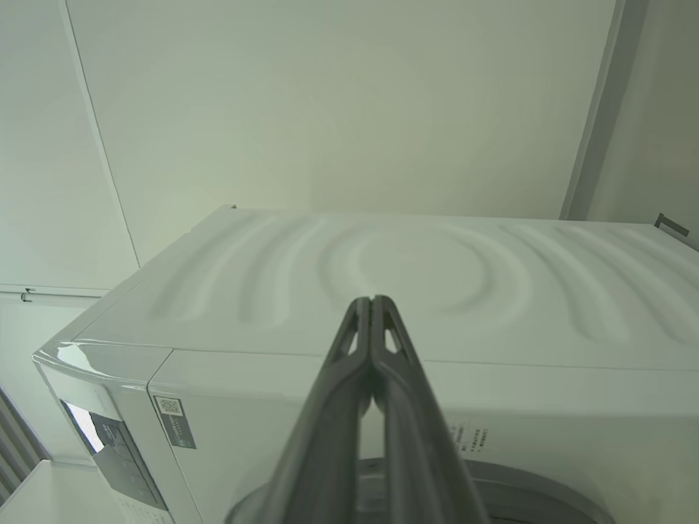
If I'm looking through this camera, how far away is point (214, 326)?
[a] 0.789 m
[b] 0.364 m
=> b
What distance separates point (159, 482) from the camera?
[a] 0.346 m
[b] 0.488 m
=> a
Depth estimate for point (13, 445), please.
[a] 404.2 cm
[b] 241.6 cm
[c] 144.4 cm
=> c
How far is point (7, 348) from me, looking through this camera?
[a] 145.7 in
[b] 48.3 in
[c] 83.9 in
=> b
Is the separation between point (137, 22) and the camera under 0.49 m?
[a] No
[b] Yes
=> a
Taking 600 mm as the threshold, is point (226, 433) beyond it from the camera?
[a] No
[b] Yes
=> a
